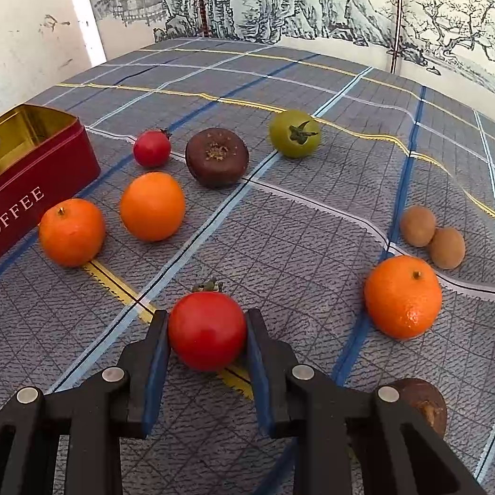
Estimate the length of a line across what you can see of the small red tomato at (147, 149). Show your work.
Physical span ≈ 2.9 cm
Edge pixels: (132, 149), (171, 149)
Span in pixels = 171 - 132 = 39 px
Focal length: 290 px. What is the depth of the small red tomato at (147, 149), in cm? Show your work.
Distance from the camera = focal length × physical span / span in pixels = 290 × 2.9 / 39 = 21.6 cm
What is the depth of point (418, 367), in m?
0.100
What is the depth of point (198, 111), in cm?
27.7
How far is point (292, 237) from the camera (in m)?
0.156
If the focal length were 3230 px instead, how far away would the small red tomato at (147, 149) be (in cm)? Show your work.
Distance from the camera = focal length × physical span / span in pixels = 3230 × 2.9 / 39 = 240.2 cm
